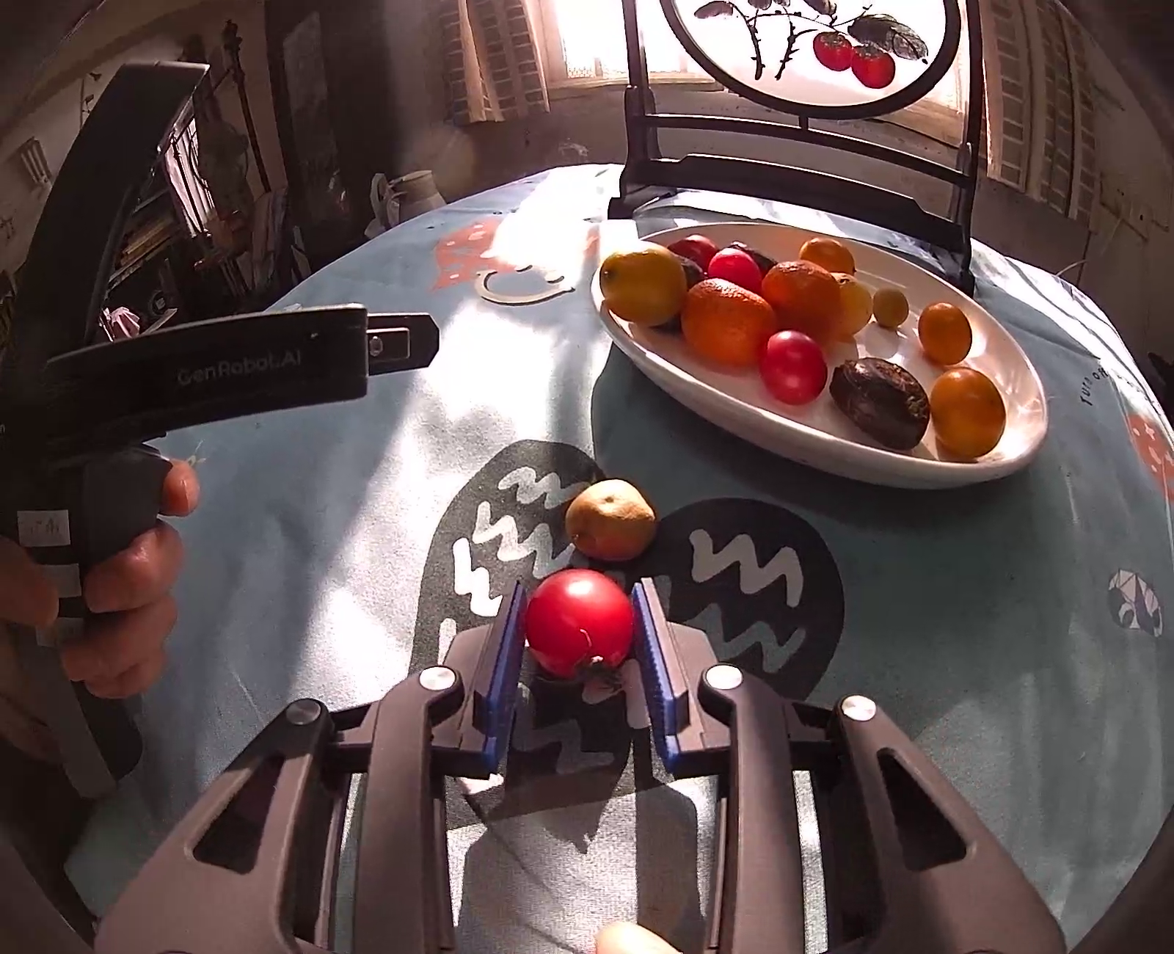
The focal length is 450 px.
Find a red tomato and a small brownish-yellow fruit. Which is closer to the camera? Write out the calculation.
Red tomato: pixel (579, 623), depth ≈ 11.0 cm
Small brownish-yellow fruit: pixel (610, 519), depth ≈ 13.5 cm
Comparison: 11.0 < 13.5
Closer to the camera: red tomato
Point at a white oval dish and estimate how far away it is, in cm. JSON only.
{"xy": [821, 439], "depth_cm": 12.3}
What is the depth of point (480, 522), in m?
0.168
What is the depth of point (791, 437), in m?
0.129
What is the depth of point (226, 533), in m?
0.174
